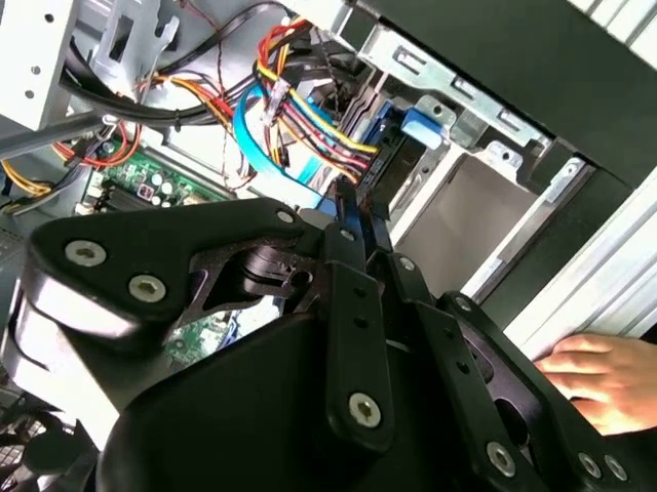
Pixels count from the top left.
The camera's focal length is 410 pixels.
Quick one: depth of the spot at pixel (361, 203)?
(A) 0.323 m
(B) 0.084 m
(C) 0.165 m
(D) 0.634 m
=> C
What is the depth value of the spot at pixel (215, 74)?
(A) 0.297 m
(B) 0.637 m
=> A
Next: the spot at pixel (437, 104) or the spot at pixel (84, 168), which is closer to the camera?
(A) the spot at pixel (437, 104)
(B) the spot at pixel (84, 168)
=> A
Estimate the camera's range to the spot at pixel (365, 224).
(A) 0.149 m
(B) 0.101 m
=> A
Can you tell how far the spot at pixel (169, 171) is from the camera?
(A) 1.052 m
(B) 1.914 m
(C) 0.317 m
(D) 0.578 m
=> C
